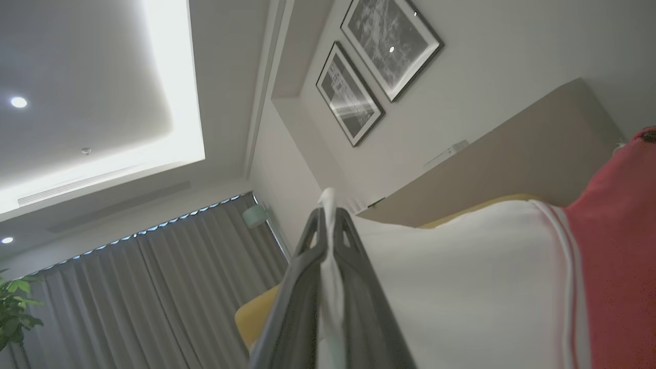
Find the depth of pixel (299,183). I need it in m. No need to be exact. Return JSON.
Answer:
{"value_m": 2.3}
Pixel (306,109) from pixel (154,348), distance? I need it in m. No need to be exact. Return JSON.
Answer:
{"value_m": 3.1}
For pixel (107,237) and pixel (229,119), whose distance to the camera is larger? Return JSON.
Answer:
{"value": "pixel (107,237)"}
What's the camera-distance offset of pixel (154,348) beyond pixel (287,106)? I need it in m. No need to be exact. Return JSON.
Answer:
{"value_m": 0.5}
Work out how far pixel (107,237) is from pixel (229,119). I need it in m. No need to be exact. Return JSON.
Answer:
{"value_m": 2.1}
